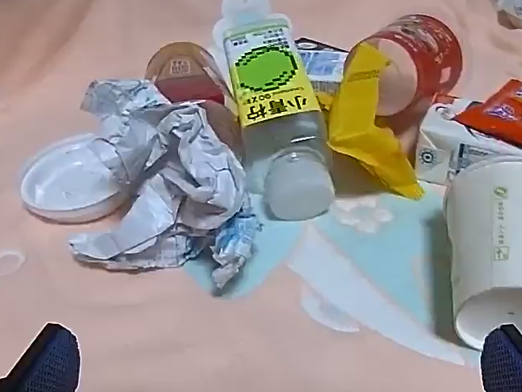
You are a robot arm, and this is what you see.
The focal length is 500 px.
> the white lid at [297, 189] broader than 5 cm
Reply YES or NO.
NO.
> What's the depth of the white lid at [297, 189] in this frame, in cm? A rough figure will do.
Approx. 29 cm.
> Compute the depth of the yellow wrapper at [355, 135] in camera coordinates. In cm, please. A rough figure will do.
Approx. 28 cm.
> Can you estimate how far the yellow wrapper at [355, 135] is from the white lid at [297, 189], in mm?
Approx. 46 mm.
